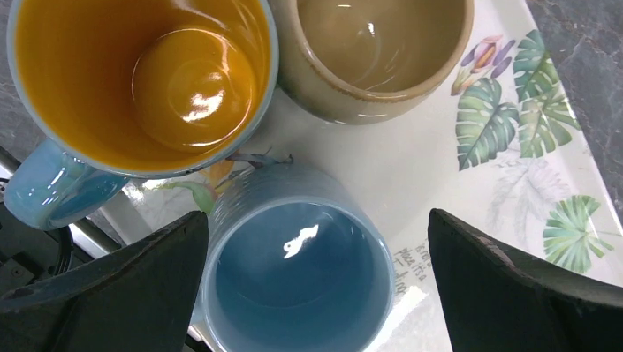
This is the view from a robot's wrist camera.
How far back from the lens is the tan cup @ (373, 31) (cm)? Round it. Close to 25cm.
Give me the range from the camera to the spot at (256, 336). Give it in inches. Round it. Maybe 8in.
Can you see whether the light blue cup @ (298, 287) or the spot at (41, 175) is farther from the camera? That's the light blue cup @ (298, 287).
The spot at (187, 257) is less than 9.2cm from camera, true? no
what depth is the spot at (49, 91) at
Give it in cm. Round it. Roughly 13cm.
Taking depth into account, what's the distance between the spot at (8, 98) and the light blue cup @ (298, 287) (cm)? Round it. Best guess: 20cm.
